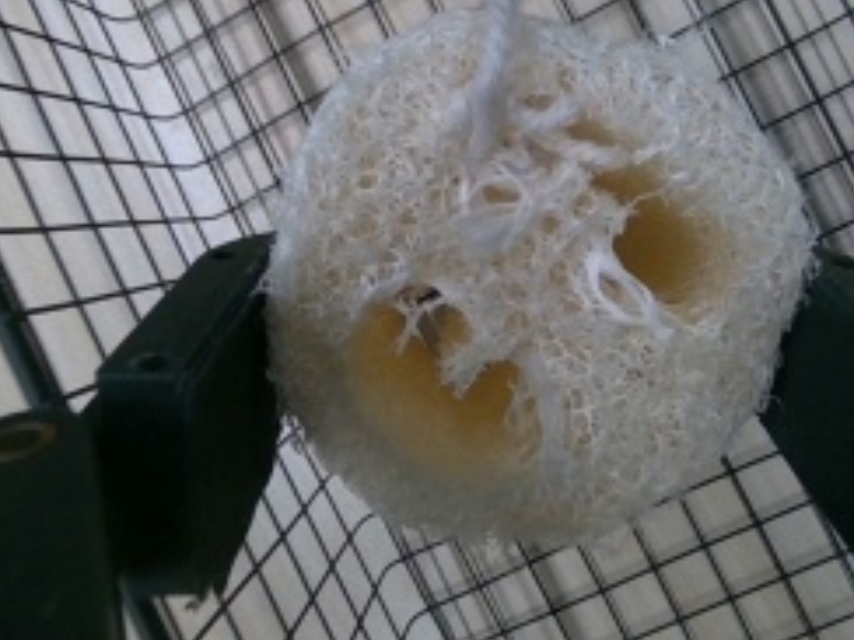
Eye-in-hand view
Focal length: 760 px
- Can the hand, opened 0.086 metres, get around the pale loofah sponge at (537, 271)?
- yes
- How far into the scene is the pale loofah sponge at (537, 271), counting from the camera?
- About 7.1 centimetres from the camera.
